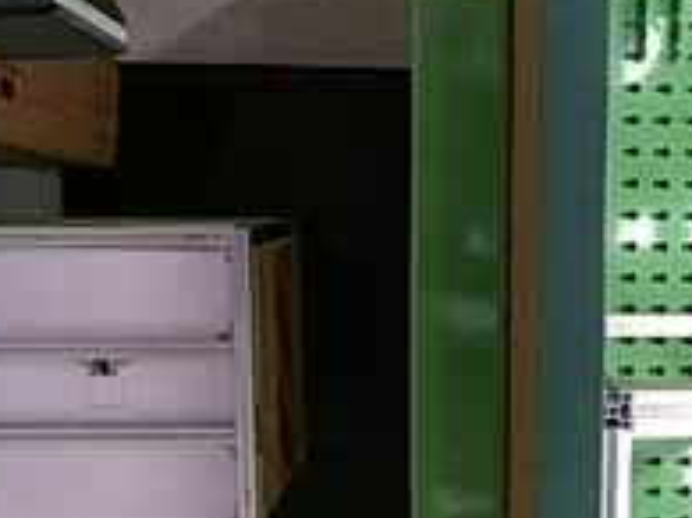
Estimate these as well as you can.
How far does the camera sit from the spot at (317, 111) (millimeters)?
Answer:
1295 millimeters
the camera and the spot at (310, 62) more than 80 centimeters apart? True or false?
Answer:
true
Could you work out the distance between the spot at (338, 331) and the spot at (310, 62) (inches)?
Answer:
18.1 inches
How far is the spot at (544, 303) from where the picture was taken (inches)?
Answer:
13.1 inches
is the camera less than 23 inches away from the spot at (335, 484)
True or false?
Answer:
false
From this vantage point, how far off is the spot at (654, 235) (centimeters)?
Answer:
116.6 centimeters
